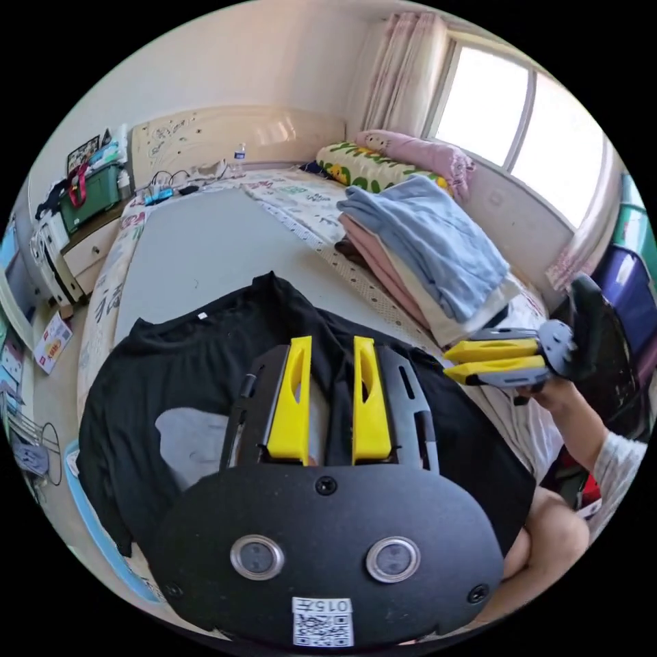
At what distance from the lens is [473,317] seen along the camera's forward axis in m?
0.331

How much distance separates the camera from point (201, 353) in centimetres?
24.1

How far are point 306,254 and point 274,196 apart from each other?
61.8cm

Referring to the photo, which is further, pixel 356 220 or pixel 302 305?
pixel 356 220

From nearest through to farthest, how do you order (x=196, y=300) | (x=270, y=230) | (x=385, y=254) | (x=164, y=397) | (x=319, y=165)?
(x=164, y=397) → (x=196, y=300) → (x=385, y=254) → (x=270, y=230) → (x=319, y=165)

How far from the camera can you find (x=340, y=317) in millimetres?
330

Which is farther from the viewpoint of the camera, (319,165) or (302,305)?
(319,165)

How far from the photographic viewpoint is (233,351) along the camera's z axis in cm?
25.4

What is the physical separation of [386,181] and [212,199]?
100.1 cm

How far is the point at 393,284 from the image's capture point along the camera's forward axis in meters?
0.404

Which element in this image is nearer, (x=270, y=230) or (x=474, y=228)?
(x=474, y=228)

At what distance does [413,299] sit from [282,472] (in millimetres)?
399

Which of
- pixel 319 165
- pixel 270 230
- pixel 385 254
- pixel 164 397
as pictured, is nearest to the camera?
pixel 164 397

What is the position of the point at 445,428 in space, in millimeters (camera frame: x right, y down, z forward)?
(176, 146, 242)

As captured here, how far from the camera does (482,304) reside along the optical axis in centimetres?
34.5

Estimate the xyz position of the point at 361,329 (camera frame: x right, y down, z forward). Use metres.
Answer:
(0.052, -0.007, 0.324)

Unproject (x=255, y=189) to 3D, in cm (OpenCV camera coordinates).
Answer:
(-41.5, -79.4, 83.6)

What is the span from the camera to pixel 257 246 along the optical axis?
458 mm

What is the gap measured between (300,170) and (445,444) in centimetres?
204.5

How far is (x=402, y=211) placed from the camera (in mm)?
356

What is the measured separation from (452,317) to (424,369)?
0.415 feet

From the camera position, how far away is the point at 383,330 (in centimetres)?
34.8
